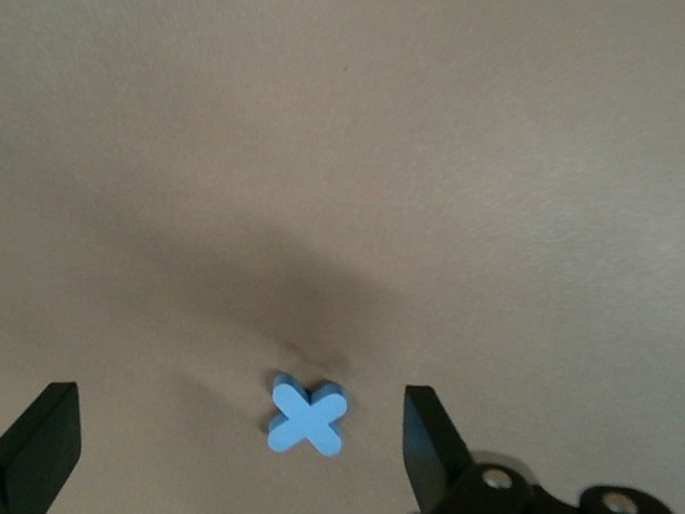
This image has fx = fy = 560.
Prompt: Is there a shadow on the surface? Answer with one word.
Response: Yes

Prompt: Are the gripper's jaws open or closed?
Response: Open

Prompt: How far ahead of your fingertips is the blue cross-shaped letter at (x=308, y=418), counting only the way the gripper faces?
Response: 1.3 centimeters.

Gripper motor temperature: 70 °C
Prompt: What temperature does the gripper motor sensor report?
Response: 70 °C

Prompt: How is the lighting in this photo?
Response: The lighting is rather dim, with soft shadows on the surface.

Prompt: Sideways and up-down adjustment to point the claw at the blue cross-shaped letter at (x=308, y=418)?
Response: 2.1 centimeters right, 0.7 centimeters down.

